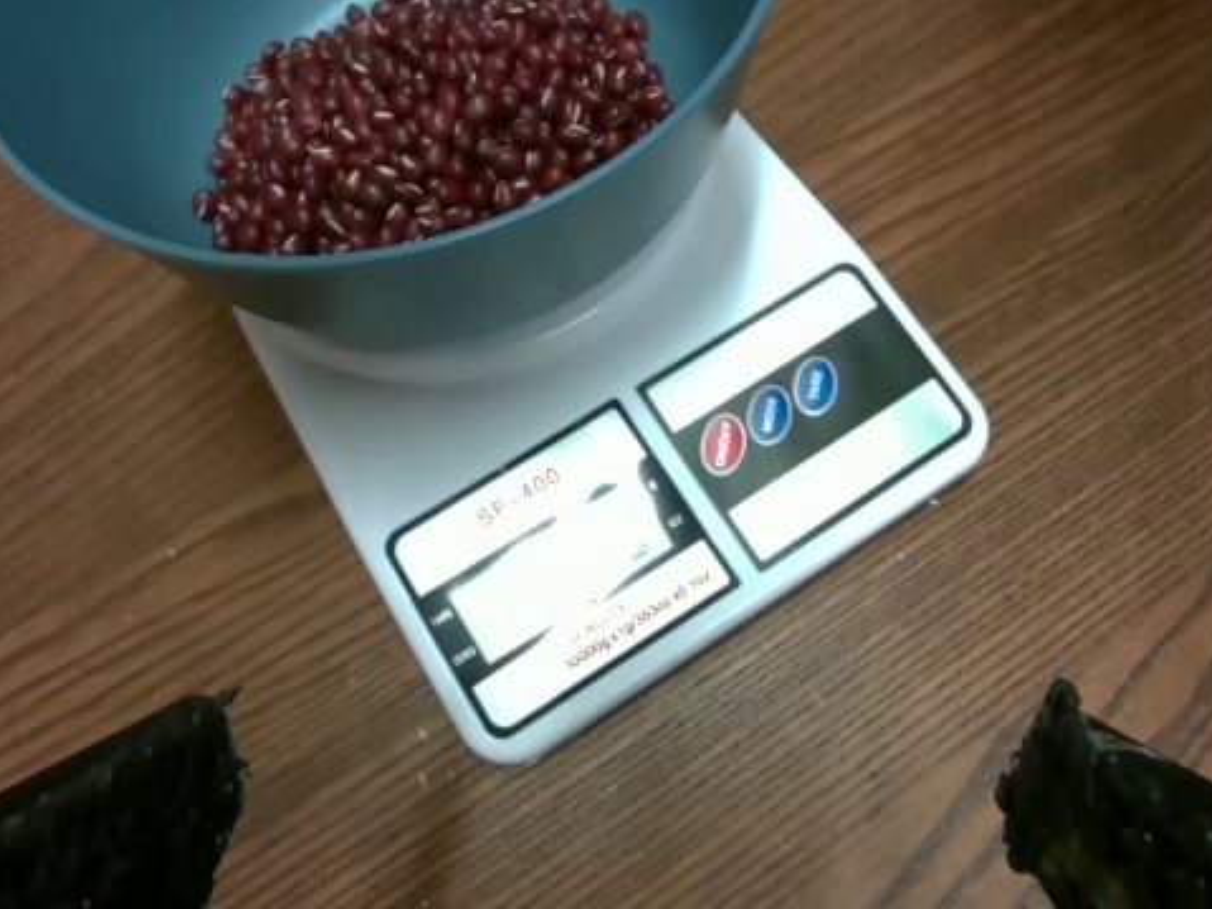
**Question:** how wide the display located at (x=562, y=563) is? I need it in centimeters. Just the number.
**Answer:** 6.7

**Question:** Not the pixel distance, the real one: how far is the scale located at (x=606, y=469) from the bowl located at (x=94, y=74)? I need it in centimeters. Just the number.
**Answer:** 15.0

